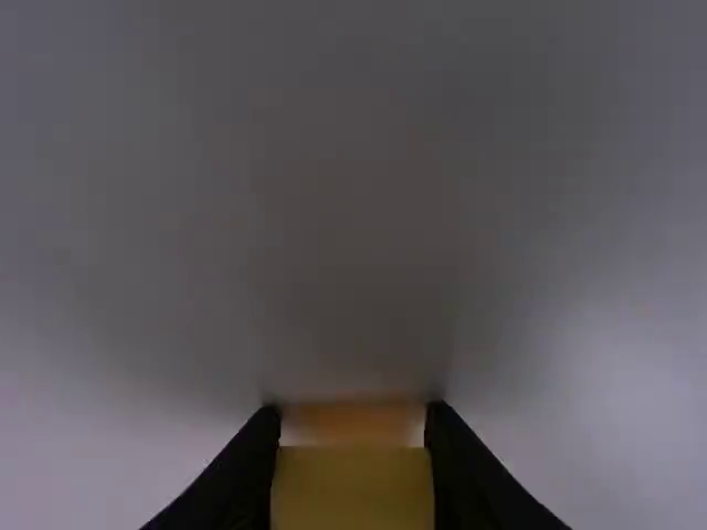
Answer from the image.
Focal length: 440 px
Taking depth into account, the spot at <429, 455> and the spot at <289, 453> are 3 cm apart.
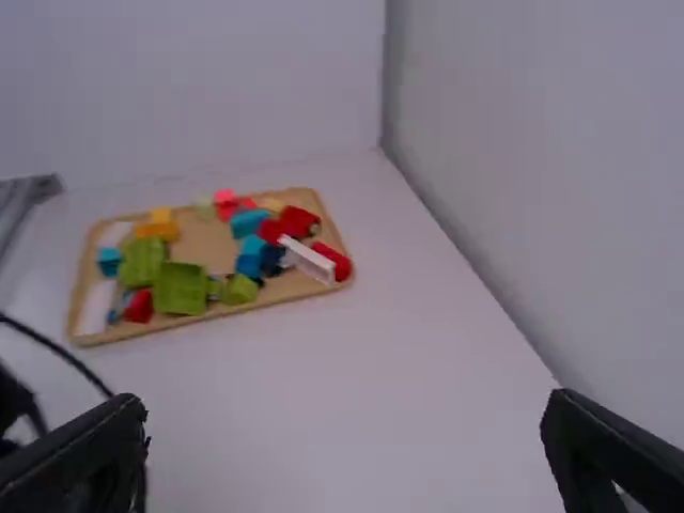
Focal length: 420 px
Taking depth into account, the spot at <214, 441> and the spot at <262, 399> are 6 cm apart.
